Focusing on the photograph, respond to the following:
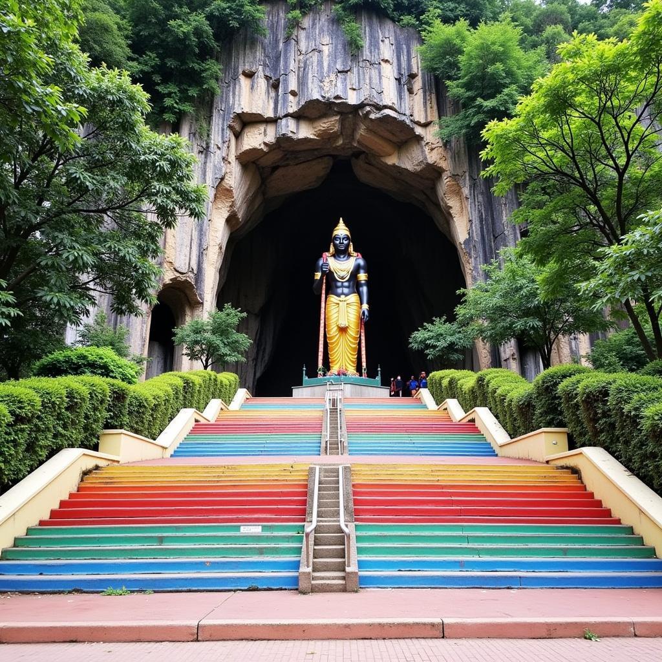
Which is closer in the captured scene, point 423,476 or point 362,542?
point 362,542

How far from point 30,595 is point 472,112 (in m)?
18.9

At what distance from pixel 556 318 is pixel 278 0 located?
1816cm

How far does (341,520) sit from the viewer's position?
5.20 metres

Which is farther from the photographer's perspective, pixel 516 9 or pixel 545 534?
pixel 516 9

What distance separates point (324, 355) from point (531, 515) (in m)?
25.3

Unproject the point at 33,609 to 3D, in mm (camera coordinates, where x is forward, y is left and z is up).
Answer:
(4078, 2230, -2089)

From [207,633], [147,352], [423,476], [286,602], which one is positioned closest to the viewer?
[207,633]

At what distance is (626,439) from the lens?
6270 millimetres

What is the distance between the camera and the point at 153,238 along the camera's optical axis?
9.88 meters

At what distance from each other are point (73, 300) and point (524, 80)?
687 inches

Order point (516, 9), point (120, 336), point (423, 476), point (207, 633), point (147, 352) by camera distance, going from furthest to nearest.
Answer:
point (516, 9) → point (147, 352) → point (120, 336) → point (423, 476) → point (207, 633)

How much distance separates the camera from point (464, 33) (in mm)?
19844

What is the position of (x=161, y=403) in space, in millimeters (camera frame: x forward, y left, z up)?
(10250, 3189, -1360)

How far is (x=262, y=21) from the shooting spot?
21844 millimetres

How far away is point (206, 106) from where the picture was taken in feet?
68.2

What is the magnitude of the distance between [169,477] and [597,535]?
525 centimetres

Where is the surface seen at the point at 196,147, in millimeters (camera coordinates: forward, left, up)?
(20078, 4981, 6773)

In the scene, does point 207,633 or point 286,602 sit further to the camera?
point 286,602

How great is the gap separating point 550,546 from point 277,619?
2.99 metres

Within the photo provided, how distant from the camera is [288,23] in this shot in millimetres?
21672

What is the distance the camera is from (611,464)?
253 inches

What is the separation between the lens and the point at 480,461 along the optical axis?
8.20 m
